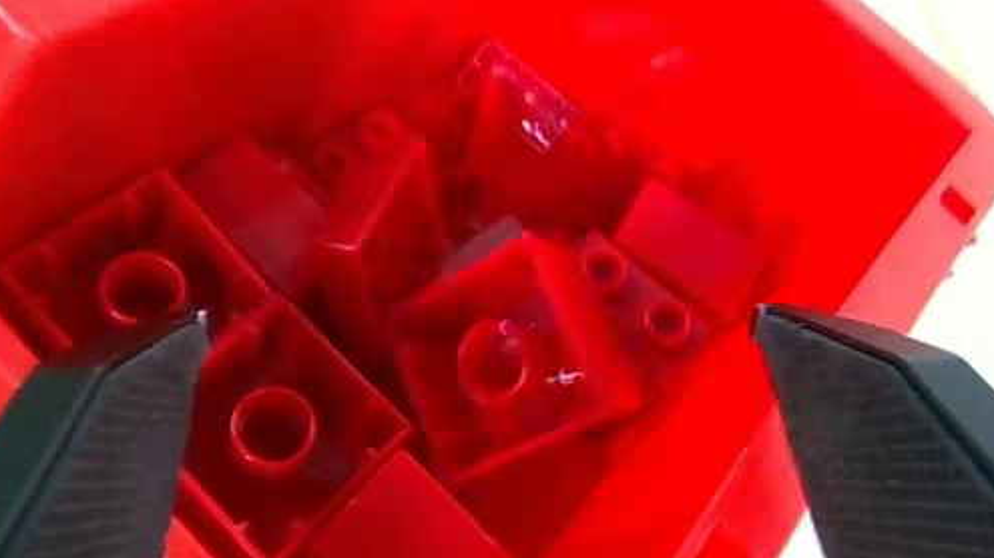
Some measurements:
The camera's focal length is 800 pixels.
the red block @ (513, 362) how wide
0.038m
